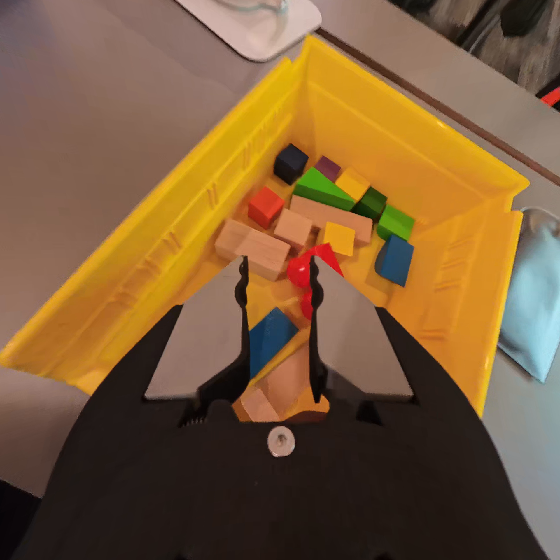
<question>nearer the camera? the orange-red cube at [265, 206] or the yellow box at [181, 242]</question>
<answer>yellow box</answer>
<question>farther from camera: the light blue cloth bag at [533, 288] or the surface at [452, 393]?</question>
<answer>light blue cloth bag at [533, 288]</answer>
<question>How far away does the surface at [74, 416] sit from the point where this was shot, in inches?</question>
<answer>6.9</answer>
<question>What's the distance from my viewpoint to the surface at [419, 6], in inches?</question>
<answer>42.3</answer>
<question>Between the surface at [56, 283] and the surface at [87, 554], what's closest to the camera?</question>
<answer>surface at [87, 554]</answer>
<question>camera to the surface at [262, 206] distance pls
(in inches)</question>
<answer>8.7</answer>
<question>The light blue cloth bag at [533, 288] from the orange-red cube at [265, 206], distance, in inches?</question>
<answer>13.2</answer>
